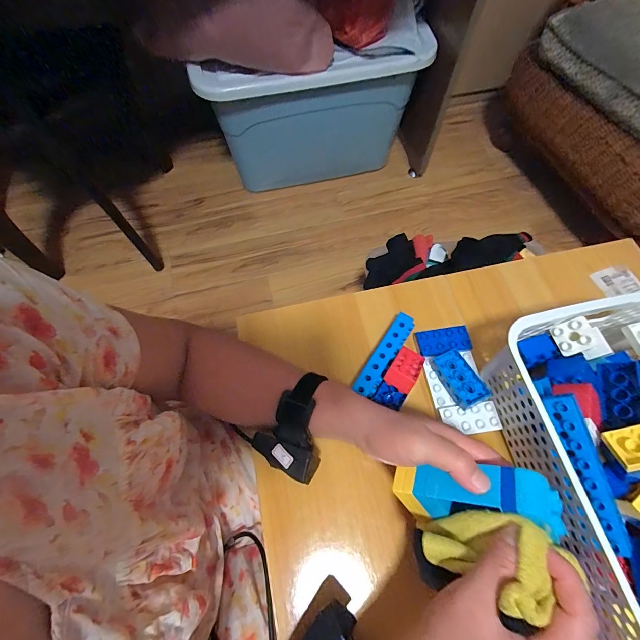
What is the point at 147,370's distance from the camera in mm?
348

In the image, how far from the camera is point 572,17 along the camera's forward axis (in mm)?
891

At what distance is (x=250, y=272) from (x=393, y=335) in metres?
0.732

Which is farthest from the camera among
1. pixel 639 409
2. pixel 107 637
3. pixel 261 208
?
pixel 261 208

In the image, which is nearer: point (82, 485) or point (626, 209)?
point (82, 485)

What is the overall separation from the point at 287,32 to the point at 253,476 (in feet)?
2.980

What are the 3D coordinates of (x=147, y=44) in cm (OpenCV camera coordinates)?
(-39.4, -62.7, 75.9)

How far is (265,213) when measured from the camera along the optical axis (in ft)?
3.697

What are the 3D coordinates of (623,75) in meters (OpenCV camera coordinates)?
(0.754, -0.609, 0.830)

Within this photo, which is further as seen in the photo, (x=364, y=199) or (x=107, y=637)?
(x=364, y=199)

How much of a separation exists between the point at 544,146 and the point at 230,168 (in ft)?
3.445

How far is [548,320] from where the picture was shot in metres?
0.323

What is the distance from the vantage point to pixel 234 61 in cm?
79.9

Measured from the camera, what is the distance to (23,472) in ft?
0.629

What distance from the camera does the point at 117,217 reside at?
3.094 feet

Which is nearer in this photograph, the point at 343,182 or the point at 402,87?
the point at 402,87

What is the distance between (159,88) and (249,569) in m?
1.042

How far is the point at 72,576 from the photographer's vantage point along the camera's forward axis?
0.215 meters

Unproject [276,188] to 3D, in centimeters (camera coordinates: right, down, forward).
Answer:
(-15.8, -48.2, 121.7)

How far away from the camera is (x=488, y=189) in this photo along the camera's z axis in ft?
3.936

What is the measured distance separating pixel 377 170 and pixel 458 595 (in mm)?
1217

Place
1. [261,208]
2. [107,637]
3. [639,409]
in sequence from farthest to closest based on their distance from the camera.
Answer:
[261,208] > [639,409] > [107,637]

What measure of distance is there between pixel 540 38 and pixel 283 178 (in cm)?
84.3
